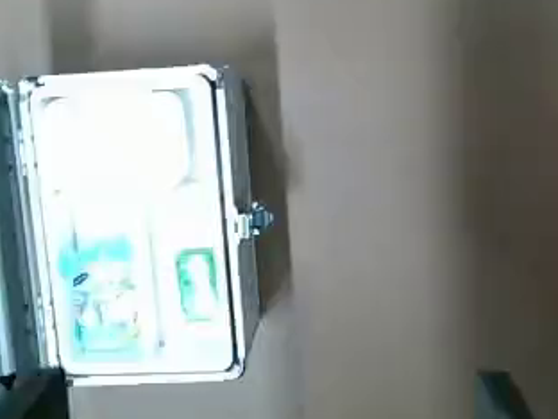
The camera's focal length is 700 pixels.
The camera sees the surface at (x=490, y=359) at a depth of 67.5 centimetres.
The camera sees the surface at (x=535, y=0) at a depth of 60.5 centimetres.
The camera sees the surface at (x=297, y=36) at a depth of 63.0 centimetres.
